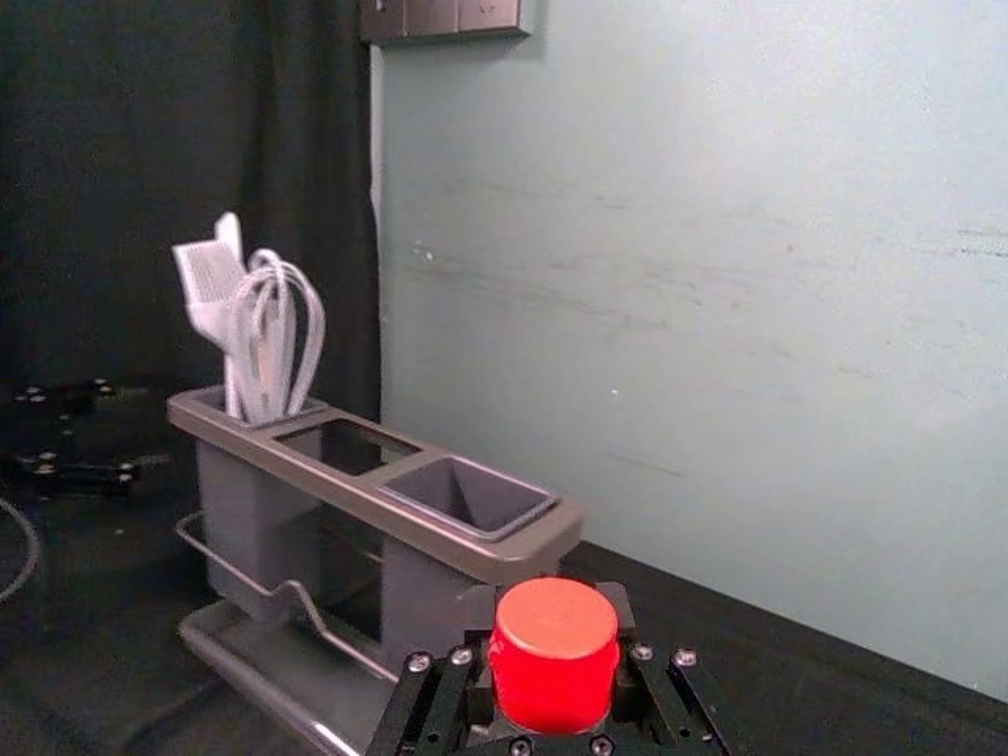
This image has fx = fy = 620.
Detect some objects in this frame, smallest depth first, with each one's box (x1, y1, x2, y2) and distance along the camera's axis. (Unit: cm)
gray utensil holder rack: [169, 386, 583, 671]; 23.4 cm
white spatula: [214, 213, 244, 417]; 34.3 cm
black curtain: [0, 0, 380, 417]; 74.7 cm

